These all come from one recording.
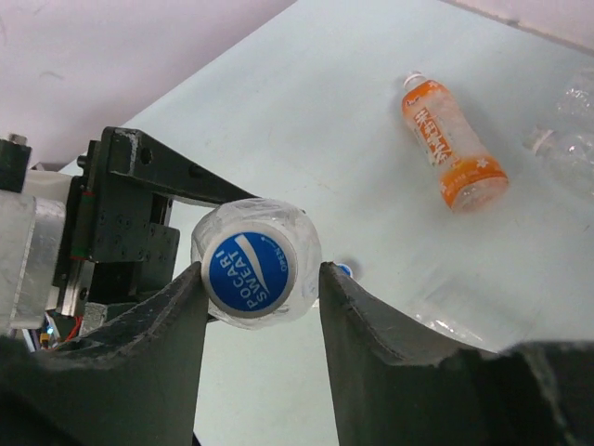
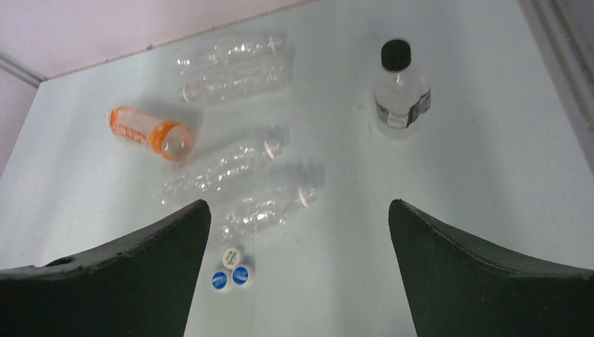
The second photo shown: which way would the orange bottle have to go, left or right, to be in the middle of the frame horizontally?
right

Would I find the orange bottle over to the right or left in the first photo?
right

